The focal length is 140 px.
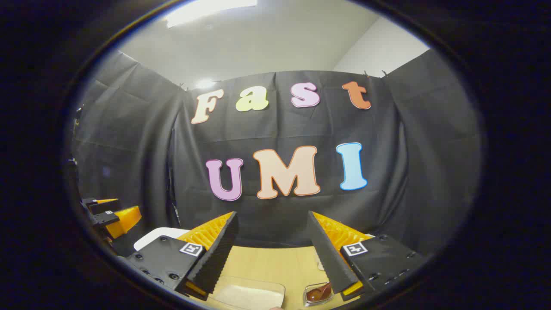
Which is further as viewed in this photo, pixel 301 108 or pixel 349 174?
pixel 301 108

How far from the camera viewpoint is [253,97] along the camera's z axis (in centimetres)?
95.3

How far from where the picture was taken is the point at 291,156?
0.810m

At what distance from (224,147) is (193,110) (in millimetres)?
502

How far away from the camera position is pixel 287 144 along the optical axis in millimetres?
834

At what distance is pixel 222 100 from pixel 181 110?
350 mm

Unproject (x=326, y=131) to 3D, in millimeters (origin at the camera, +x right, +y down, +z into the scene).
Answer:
(333, -197, 841)

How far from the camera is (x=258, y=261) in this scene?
48.1cm

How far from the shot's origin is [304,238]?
69.3 cm

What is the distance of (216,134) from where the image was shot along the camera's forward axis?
88.0 cm

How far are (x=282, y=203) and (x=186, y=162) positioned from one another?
2.327 feet

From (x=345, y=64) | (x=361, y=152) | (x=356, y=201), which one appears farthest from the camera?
(x=345, y=64)

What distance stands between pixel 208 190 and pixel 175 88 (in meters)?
0.953

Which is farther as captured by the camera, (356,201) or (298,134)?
(298,134)

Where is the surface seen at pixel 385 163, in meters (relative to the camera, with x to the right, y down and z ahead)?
(0.704, 0.040, 0.675)

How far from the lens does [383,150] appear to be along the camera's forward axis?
70.9 cm

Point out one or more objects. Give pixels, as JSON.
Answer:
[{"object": "small clear dish", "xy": [318, 292]}]

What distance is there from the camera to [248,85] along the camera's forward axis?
39.35 inches
